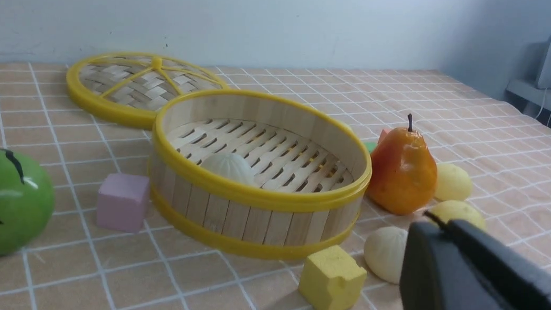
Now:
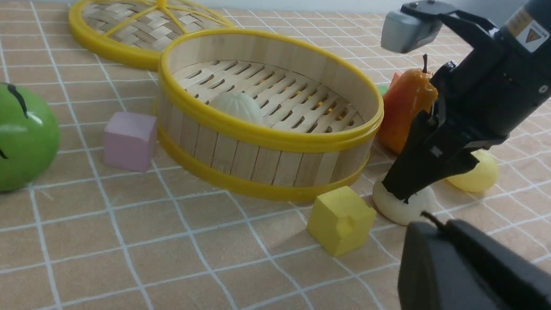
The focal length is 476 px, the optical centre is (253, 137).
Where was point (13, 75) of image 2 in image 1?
[10, 136]
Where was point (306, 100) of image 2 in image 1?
[297, 157]
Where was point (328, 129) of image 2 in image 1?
[318, 187]
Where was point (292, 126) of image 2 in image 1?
[283, 184]
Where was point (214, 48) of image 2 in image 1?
[206, 108]
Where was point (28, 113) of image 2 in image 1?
[25, 179]
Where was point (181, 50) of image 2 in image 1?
[175, 111]
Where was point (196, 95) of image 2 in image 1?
[189, 155]
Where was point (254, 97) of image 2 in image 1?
[246, 156]
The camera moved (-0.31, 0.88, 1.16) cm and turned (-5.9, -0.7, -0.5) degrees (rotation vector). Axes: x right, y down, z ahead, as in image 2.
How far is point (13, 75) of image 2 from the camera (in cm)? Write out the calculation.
Match in image 1: (10, 136)
Lens distortion: small
With the camera's turn undone = (10, 136) rotated by (5.9, 0.7, 0.5) degrees = (16, 85)
Disparity in y = 85 - 75 = 10 px
Pixels from centre = 85 - 137 = -52 px
Depth = (focal length · move down - pixels from centre · move ahead) / disparity = (476 · 0.88 - (-52) · 1.16) / 10 = (418.88 - (-60.32)) / 10 = 479.2 / 10 = 47.9 cm
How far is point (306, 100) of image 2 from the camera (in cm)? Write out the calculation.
Match in image 1: (297, 157)
Lens distortion: small
With the camera's turn undone = (297, 157) rotated by (5.9, 0.7, 0.5) degrees = (303, 108)
Disparity in y = 108 - 100 = 8 px, too small to triangulate
Depth by eye ≈ 51.2 cm
